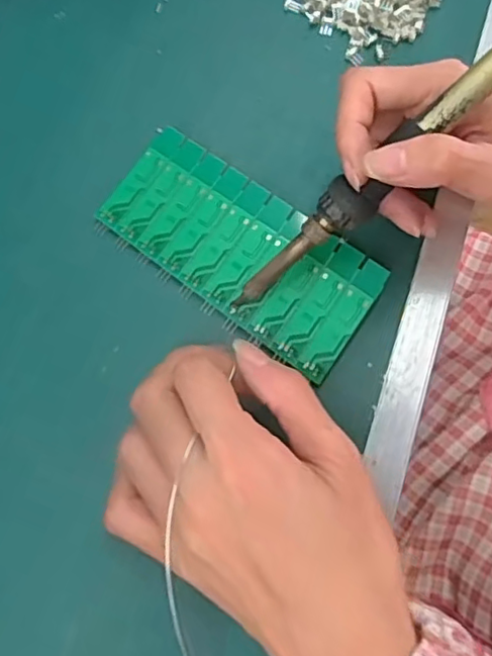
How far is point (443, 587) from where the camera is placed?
42.3cm

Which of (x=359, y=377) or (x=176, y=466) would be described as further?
(x=359, y=377)

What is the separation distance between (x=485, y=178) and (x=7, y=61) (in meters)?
0.275

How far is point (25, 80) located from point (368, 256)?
225mm

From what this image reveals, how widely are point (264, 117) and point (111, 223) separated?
10.9 cm

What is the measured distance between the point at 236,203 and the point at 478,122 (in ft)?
0.391

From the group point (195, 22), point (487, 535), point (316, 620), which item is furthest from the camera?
point (487, 535)

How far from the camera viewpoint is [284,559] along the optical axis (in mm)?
230

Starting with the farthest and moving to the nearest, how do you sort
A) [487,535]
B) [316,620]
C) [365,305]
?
[487,535]
[365,305]
[316,620]

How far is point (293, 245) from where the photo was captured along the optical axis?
27.2 centimetres

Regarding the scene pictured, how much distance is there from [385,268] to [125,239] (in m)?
0.130

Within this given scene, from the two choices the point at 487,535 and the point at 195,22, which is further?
the point at 487,535

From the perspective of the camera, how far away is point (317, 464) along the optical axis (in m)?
0.245

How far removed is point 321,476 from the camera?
242 mm

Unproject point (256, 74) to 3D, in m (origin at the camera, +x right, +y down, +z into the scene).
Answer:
(0.007, -0.153, 0.338)

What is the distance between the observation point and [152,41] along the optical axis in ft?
1.103

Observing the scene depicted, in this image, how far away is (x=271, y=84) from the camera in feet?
1.102

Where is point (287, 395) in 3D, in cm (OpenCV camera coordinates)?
(1.5, 2.3, 25.4)

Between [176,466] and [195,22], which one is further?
[195,22]

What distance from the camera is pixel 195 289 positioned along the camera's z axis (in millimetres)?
301

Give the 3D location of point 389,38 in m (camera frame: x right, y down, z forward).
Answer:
(0.085, -0.171, 0.331)

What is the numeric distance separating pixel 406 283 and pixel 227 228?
90 mm

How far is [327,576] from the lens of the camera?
229 millimetres
